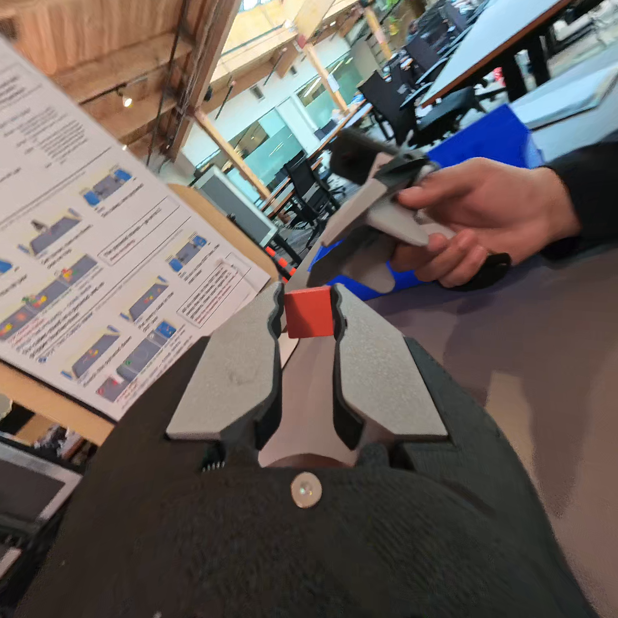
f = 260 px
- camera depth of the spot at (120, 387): 33.0 cm
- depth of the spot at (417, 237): 17.5 cm
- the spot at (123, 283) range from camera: 34.7 cm
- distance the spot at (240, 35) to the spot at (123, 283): 702.2 cm
